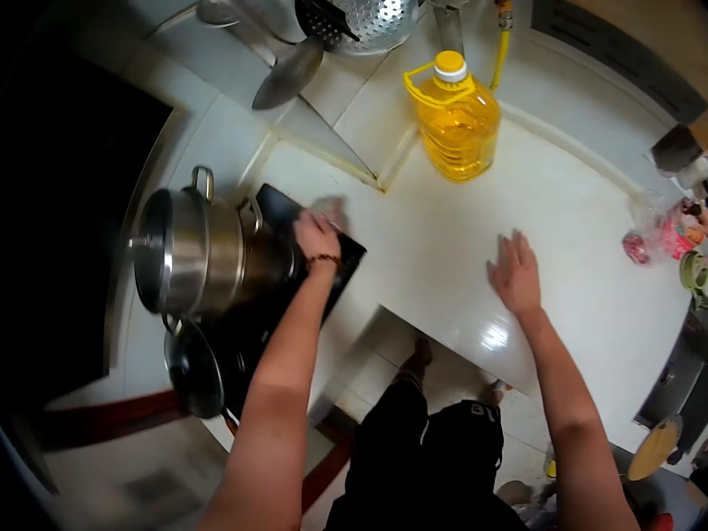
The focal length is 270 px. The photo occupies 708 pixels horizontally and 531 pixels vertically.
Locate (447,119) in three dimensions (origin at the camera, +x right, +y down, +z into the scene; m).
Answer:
(0.207, -0.332, 0.527)

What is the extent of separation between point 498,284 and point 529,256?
0.091 metres

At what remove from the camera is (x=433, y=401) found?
1.378 m

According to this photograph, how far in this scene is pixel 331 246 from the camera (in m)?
0.513

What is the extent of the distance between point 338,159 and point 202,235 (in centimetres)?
44.0

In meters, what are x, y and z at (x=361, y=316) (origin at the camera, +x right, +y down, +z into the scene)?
(0.018, 0.126, 0.669)

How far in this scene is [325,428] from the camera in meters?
1.372

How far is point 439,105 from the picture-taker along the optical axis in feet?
1.069

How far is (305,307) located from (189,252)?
0.709 feet

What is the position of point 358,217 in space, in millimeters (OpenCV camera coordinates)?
(12, -124, 693)

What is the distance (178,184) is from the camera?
62.0 cm

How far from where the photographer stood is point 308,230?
20.29 inches

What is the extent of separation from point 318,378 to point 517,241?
0.605m

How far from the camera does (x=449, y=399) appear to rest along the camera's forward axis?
131.3 centimetres

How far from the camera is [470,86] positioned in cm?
31.0

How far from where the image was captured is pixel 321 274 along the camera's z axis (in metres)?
0.479

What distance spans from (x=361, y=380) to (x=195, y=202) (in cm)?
124.0

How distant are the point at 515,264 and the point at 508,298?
2.75 inches
